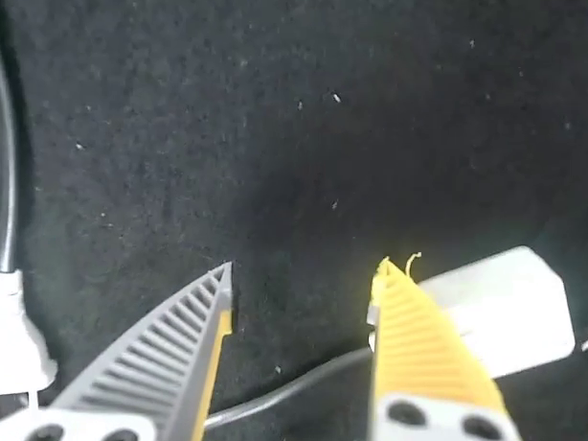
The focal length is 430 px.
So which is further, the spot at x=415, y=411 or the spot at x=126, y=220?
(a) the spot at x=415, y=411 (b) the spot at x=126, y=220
(b)
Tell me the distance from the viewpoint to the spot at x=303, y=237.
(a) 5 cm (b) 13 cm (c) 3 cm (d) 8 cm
(b)
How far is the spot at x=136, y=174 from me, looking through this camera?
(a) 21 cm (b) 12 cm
(b)
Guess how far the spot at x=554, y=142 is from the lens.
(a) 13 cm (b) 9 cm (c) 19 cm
(a)
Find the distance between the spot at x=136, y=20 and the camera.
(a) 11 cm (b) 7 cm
(a)
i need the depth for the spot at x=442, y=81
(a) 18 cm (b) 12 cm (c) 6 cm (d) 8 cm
(b)
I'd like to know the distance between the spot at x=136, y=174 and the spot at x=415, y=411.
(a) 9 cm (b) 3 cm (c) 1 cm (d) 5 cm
(a)
